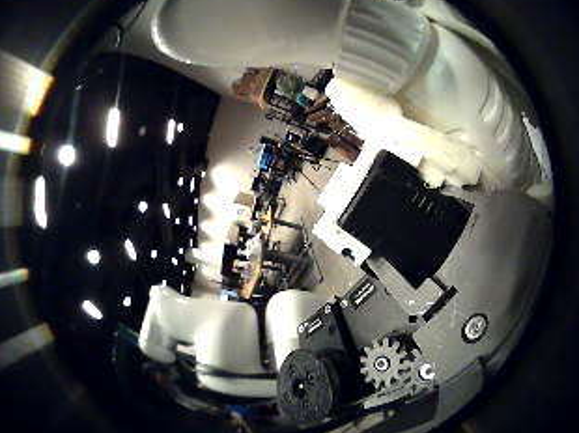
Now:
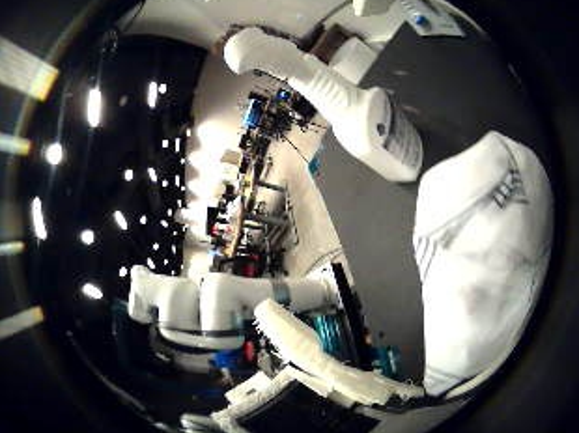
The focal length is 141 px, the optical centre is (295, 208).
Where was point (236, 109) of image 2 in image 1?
[248, 153]
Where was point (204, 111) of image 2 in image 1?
[218, 154]
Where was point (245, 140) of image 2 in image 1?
[257, 183]
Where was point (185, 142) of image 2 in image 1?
[200, 183]
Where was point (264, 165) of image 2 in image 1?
[277, 205]
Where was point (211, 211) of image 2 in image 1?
[229, 249]
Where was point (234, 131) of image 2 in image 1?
[246, 175]
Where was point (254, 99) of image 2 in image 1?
[266, 143]
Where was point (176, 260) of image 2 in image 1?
hidden
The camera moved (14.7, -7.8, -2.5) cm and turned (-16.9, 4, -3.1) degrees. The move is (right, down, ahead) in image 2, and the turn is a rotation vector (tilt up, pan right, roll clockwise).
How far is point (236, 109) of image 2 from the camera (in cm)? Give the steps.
In image 1: (248, 153)
Lens distortion: too large to triangulate
Depth by eye ≈ 465.9 cm
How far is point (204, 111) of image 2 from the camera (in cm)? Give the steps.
In image 1: (218, 154)
Lens distortion: too large to triangulate
Depth by eye ≈ 446.6 cm
